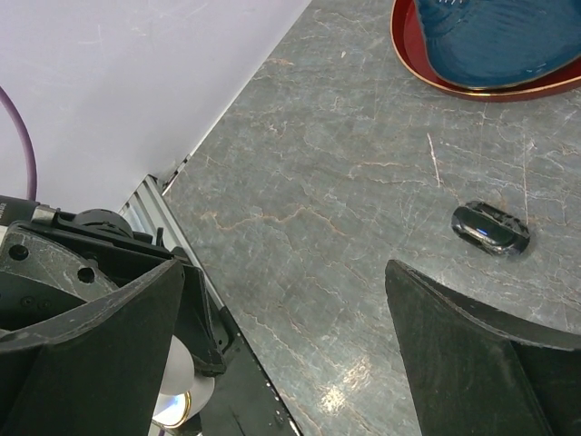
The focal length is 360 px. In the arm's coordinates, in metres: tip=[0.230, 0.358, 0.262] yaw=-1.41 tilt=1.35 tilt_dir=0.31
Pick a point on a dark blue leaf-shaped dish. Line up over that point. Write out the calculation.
Dark blue leaf-shaped dish: at (485, 44)
Going straight down, the gripper lands at: (427, 331)
Gap right in the picture ≈ 0.117 m
Gap up in the picture ≈ 0.282 m
Picture right, in the arm's axes = (cos(yaw), sin(yaw)) = (cos(-1.41), sin(-1.41)) = (0.160, -0.987)
Picture up, in the arm's axes = (-sin(yaw), cos(yaw)) = (0.987, 0.160)
Move = gap right × picture right + gap up × picture up = 0.117 × (0.160, -0.987) + 0.282 × (0.987, 0.160) = (0.297, -0.070) m
Goal = tip + move = (0.230, 0.358) + (0.297, -0.070) = (0.527, 0.288) m
Length of the move = √(0.297² + (-0.070)²) = 0.305 m
Already lined up (within 0.02 m)? 0.305 ≥ 0.02, so no
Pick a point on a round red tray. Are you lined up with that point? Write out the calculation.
Round red tray: at (406, 36)
Going straight down, the gripper lands at: (427, 331)
Gap right in the picture ≈ 0.040 m, after correcting for the viewing angle (in raw pixels, the point is left of the landing spot)
Gap up in the picture ≈ 0.360 m
Picture right, in the arm's axes = (cos(yaw), sin(yaw)) = (cos(-1.41), sin(-1.41)) = (0.160, -0.987)
Picture up, in the arm's axes = (-sin(yaw), cos(yaw)) = (0.987, 0.160)
Move = gap right × picture right + gap up × picture up = 0.040 × (0.160, -0.987) + 0.360 × (0.987, 0.160) = (0.362, 0.018) m
Goal = tip + move = (0.230, 0.358) + (0.362, 0.018) = (0.592, 0.376) m
Length of the move = √(0.362² + 0.018²) = 0.362 m
Lined up (within 0.02 m)? 0.362 ≥ 0.02, so no
